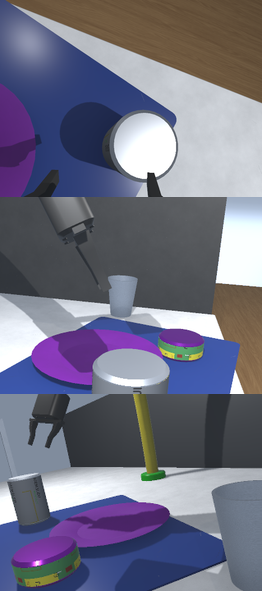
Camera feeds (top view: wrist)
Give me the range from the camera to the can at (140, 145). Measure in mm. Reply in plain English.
The distance from the camera to the can at (140, 145) is 219 millimetres.
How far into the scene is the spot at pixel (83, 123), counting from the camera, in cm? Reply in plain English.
Relative to the camera, the spot at pixel (83, 123) sits at a depth of 32.0 centimetres.
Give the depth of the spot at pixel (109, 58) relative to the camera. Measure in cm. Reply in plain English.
Along the camera's viewing axis, the spot at pixel (109, 58) is 35.6 centimetres out.
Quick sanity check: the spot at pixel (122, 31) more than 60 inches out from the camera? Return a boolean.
false
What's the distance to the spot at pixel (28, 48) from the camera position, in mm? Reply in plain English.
The spot at pixel (28, 48) has a depth from the camera of 330 millimetres.
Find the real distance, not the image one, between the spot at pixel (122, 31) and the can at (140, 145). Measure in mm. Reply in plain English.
As the crow flies, the spot at pixel (122, 31) to the can at (140, 145) is 1013 millimetres.
